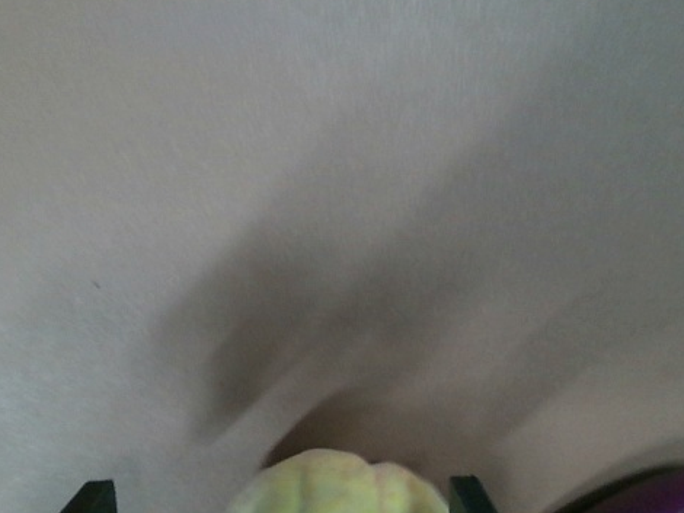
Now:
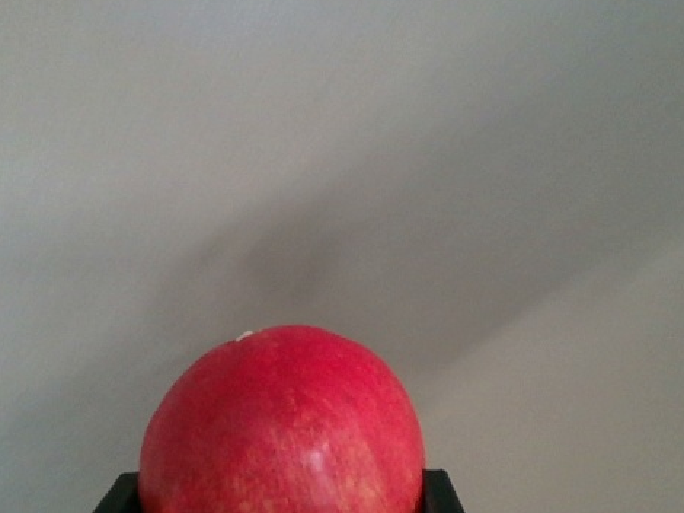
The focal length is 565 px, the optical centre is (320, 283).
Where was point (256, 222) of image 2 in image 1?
[621, 364]
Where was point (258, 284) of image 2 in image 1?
[626, 434]
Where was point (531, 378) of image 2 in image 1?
out of view
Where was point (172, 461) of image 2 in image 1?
moved
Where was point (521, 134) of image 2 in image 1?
out of view
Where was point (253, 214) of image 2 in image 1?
[618, 356]
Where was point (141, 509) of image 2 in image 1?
on the gripper
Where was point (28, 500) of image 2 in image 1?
out of view
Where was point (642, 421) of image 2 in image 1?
out of view
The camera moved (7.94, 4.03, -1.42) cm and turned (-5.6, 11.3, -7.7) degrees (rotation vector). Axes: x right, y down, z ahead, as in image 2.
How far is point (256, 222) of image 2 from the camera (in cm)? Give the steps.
In image 1: (621, 364)
Lens distortion: small
Without the rotation = (621, 364) rotated by (5.6, -11.3, 7.7) degrees = (479, 333)
Shift in x = 479 - 256 = 223 px
Pixels from centre = 479 - 320 = 159 px
Depth = (focal length * move right - pixels from centre * move ahead) / shift = (565 * 7.94 - 159 * (-1.42)) / 223 = (4486.1 - (-225.78)) / 223 = 4711.88 / 223 = 21.1 cm
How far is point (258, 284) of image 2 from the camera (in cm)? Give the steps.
In image 1: (626, 434)
Lens distortion: small
Without the rotation = (626, 434) rotated by (5.6, -11.3, 7.7) degrees = (473, 396)
Shift in x = 473 - 258 = 215 px
Pixels from centre = 473 - 320 = 153 px
Depth = (focal length * move right - pixels from centre * move ahead) / shift = (565 * 7.94 - 153 * (-1.42)) / 215 = (4486.1 - (-217.26)) / 215 = 4703.36 / 215 = 21.9 cm
